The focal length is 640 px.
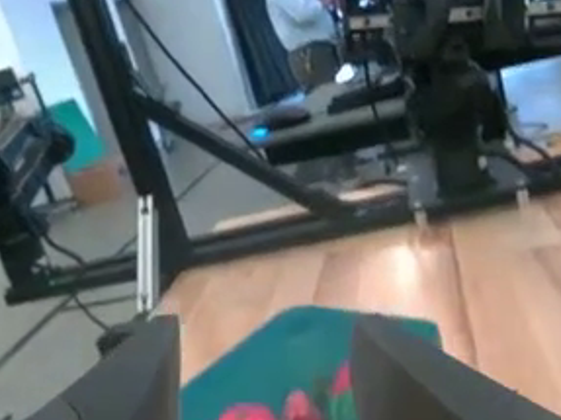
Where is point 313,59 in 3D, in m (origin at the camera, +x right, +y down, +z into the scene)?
(0.173, -0.830, 3.555)

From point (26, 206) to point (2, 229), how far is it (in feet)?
0.151

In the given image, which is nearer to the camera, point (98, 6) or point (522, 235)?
point (522, 235)

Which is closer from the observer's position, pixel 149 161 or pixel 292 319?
pixel 292 319

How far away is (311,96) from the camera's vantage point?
52.53 inches

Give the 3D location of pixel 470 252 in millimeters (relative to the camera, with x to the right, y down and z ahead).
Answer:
(180, 42, 627)

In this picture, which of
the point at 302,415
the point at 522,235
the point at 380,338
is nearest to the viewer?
the point at 380,338

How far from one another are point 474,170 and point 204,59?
476.7 cm

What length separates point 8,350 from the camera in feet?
9.897

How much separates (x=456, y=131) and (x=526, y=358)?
33.3cm

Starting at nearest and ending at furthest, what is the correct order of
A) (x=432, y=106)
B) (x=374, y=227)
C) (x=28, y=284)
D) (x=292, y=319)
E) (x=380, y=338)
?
(x=380, y=338)
(x=292, y=319)
(x=432, y=106)
(x=374, y=227)
(x=28, y=284)

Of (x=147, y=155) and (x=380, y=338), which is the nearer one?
(x=380, y=338)

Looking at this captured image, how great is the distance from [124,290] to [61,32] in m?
4.995

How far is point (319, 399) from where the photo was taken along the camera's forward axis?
417 millimetres

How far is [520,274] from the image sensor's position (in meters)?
0.557

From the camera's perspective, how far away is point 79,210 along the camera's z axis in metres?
5.662

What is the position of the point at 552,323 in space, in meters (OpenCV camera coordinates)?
(0.194, 0.082, 0.474)

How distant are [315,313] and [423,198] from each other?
0.329 metres

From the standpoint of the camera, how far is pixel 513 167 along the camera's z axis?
0.735 m

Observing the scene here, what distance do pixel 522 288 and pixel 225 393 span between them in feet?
0.885

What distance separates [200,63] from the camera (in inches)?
207.02

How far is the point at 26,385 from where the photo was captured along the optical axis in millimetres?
2578

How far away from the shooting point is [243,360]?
1.389 ft
